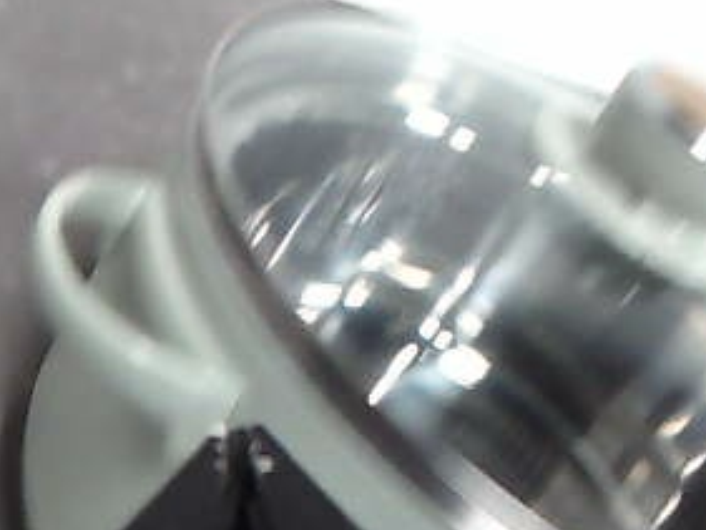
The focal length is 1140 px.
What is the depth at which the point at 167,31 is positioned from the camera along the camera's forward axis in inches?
25.14

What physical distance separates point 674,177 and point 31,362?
8.70 inches

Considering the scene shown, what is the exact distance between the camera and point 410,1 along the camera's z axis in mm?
877

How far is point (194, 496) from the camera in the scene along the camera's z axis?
11.0cm

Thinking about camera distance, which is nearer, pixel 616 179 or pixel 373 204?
pixel 616 179

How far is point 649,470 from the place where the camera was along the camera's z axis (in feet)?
1.190

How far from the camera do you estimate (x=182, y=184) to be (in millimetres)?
276

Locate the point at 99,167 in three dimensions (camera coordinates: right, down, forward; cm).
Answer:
(-11.3, -4.4, 49.9)

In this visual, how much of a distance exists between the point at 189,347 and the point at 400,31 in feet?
0.651

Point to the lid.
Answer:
[548,360]

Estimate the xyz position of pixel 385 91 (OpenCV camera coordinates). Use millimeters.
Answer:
(11, -59, 391)

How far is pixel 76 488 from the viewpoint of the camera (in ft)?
0.936

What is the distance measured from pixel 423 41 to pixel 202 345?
199 millimetres

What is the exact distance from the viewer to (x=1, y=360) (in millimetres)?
380

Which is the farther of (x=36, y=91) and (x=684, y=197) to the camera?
(x=36, y=91)

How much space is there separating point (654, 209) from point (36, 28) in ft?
1.251

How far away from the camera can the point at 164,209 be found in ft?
0.907
